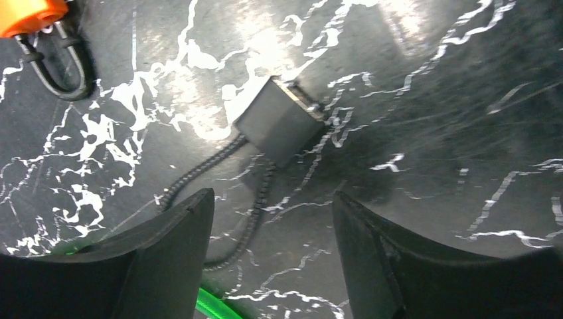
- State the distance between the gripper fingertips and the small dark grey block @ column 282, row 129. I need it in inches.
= 1.4
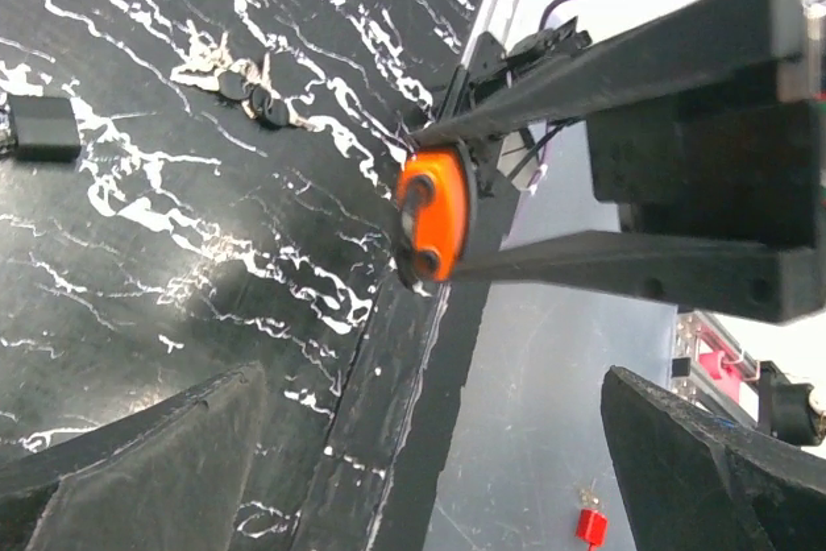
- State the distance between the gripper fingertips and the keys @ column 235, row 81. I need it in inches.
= 14.1
